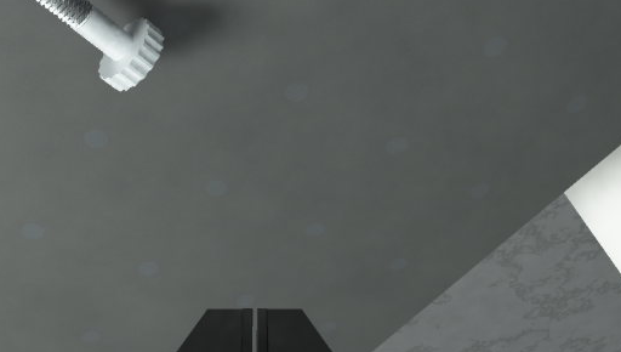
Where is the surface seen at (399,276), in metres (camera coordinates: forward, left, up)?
(0.364, -0.045, -0.050)

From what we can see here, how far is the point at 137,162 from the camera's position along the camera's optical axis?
0.277 metres

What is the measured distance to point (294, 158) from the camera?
0.295m

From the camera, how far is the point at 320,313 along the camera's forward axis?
0.370 metres

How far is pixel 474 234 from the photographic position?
0.355 meters

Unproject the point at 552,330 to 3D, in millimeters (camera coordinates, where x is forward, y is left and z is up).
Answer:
(2148, -707, -455)

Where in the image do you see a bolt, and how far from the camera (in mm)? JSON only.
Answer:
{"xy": [85, 18], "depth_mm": 216}

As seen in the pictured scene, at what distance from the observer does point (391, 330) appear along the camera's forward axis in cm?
39.5

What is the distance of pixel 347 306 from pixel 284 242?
0.065 m

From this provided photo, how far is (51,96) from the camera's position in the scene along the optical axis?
249 millimetres

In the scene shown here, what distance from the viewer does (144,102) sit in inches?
10.24

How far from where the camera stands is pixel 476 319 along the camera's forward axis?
201.8cm

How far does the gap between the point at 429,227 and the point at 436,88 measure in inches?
3.20
